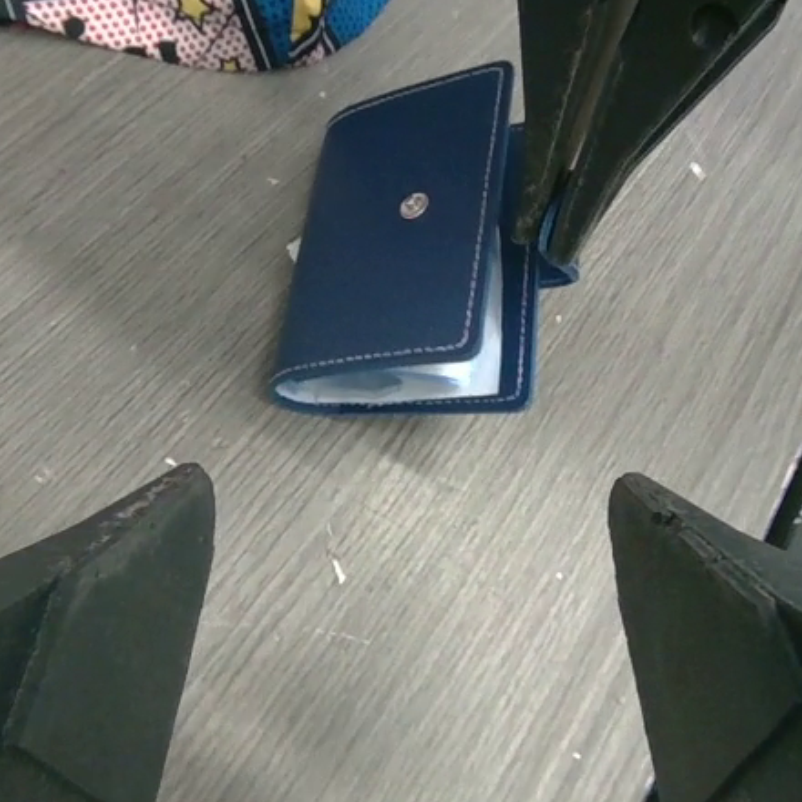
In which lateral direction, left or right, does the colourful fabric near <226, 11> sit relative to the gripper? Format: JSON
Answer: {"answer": "left"}
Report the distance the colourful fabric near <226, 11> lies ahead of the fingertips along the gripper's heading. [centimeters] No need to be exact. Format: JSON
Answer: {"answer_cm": 18}
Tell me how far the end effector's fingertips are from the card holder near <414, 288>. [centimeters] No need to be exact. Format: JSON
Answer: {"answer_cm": 8}
